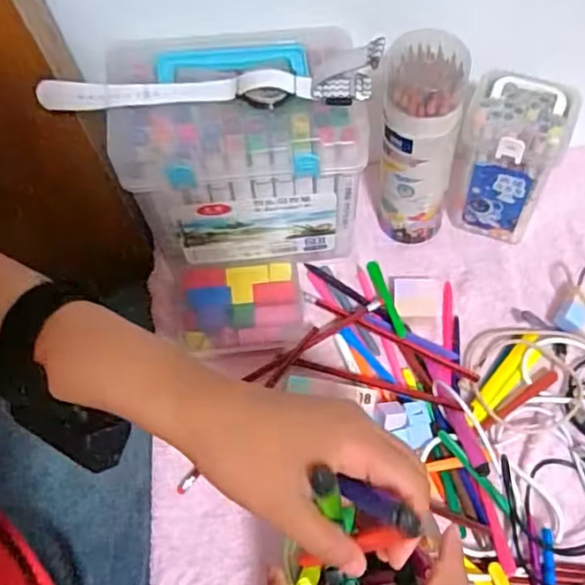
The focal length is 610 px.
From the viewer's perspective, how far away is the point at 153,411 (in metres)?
0.307

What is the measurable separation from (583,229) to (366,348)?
10.09 inches

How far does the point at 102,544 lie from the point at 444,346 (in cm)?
33.0

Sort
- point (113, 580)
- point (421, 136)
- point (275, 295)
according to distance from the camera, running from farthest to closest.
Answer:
1. point (275, 295)
2. point (421, 136)
3. point (113, 580)

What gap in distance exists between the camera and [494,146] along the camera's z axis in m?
0.519

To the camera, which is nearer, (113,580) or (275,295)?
(113,580)

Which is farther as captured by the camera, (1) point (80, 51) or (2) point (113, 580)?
(1) point (80, 51)

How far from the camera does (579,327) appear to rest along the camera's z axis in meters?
0.535

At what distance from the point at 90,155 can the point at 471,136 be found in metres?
0.314

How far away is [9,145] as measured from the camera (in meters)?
0.533

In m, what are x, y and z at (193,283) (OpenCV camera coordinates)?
(-0.089, -0.003, 0.592)

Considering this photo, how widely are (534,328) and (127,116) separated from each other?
0.385m

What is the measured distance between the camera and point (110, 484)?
481 mm

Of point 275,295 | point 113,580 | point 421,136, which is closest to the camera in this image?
point 113,580

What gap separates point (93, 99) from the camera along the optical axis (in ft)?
1.636

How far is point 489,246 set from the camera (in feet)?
2.005

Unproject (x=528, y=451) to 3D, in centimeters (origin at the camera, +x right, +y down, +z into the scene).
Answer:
(20.5, 13.8, 49.1)

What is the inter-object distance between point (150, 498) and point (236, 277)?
21.3cm

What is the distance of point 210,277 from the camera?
591 mm

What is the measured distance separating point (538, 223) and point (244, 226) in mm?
298

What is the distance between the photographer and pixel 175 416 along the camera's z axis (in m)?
0.305

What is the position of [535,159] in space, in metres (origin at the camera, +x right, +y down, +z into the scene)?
(0.202, -0.105, 0.504)
